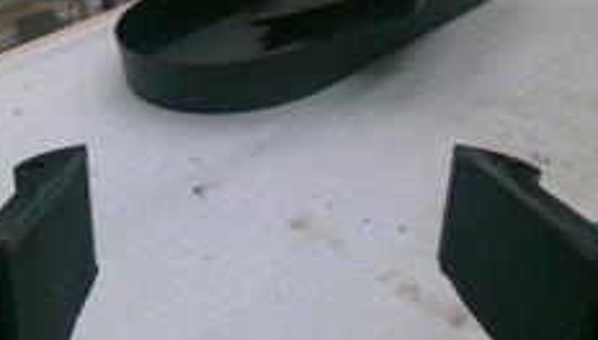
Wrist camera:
Question: Please tell me the depth of the surface at (328, 16) as seen from the camera. I need it in inches.
Answer: 11.7

Question: How far off is the surface at (29, 70) from the surface at (385, 168)? I need it in inches.
Answer: 10.5

Question: What's the spatial distance between the surface at (14, 153) and the surface at (328, 16)? I need it in inches.
Answer: 7.2

Question: What depth does the camera see the surface at (176, 194) at? I need it in inches.
Answer: 9.7

Question: Tell me the distance from the viewpoint to the surface at (140, 300). I need it in inches.
Answer: 7.8

